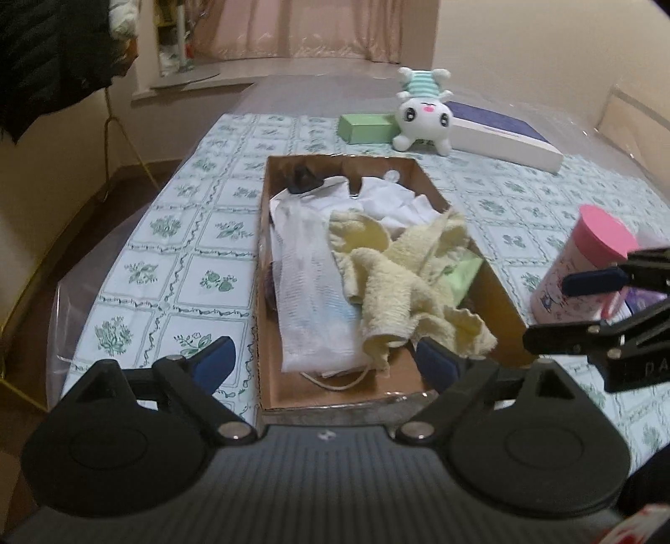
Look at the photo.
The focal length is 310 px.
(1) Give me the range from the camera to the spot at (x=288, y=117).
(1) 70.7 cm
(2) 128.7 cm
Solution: 1
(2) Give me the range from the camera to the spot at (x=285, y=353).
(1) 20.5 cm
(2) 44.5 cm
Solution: 1
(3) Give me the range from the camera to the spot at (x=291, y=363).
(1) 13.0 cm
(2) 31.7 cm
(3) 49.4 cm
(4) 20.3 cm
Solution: 4
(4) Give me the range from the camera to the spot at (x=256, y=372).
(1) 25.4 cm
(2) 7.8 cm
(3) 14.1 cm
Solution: 1
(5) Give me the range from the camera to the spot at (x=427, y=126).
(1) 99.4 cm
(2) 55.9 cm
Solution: 2
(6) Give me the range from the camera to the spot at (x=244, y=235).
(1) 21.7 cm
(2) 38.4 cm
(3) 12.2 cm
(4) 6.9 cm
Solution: 2
